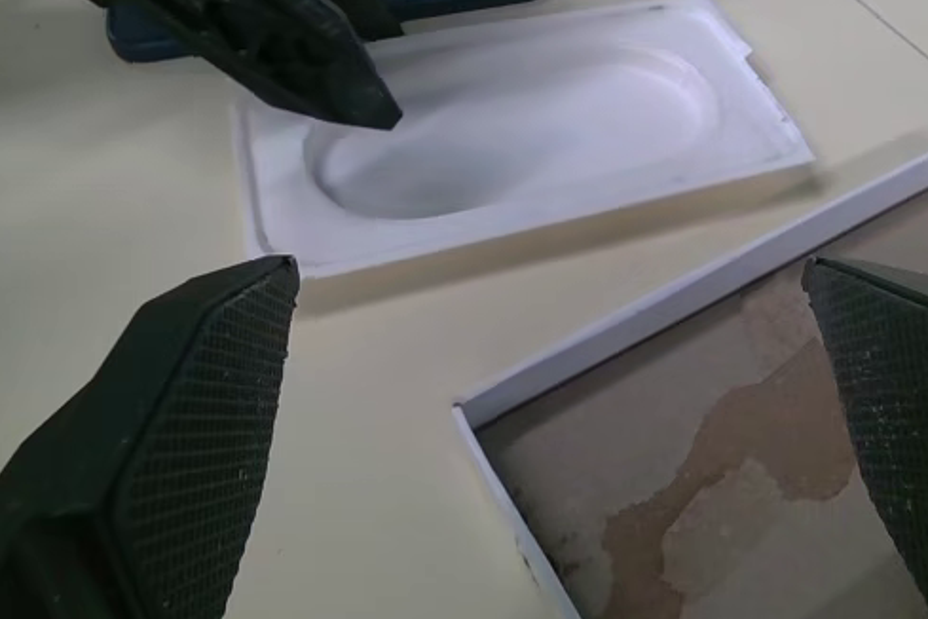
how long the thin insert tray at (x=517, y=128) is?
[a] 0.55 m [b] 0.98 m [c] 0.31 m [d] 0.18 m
d
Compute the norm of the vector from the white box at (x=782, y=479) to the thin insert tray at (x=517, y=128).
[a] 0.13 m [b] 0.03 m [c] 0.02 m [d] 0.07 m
a
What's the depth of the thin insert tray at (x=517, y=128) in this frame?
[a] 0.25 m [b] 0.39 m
a
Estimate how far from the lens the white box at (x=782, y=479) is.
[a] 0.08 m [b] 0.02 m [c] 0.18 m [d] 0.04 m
c
